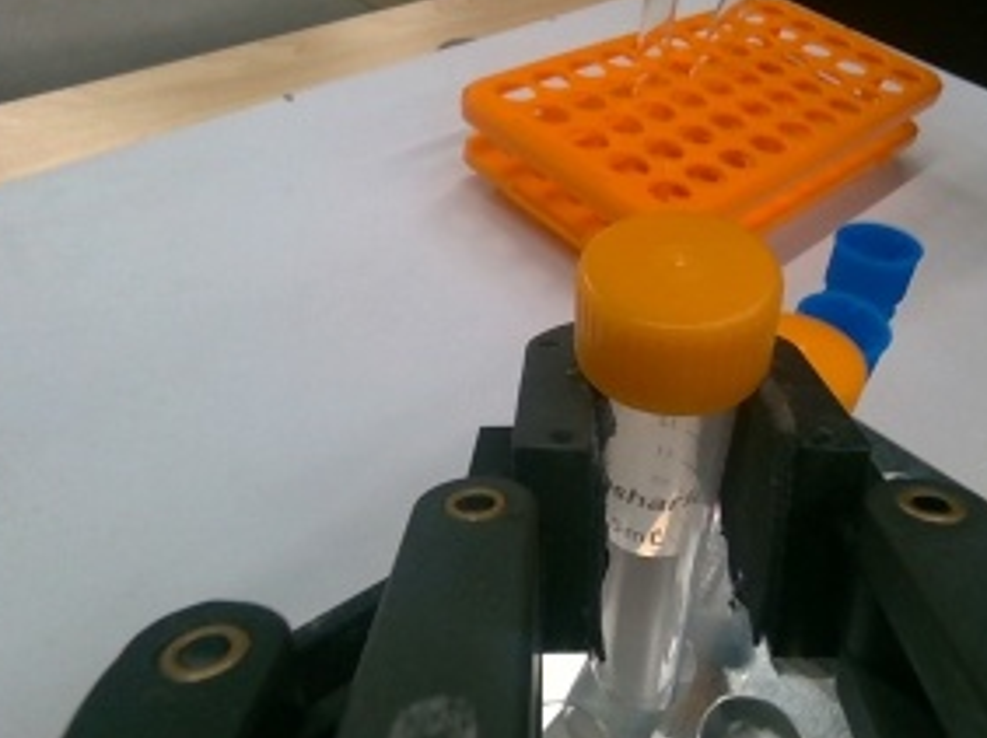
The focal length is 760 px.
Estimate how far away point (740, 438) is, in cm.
9.0
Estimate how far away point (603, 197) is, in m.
0.29
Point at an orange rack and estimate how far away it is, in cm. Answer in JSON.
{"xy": [722, 124], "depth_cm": 34.5}
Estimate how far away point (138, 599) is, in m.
0.20
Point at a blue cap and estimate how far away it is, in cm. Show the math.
Location: (880, 253)
Edge pixels: (835, 245), (907, 281)
Apparent size = √((907 - 835)² + (281 - 245)²) = 80 px
Physical size ≈ 1.4 cm
Distance = focal length · physical size / apparent size = 760 · 1.4 / 80 = 13.3 cm
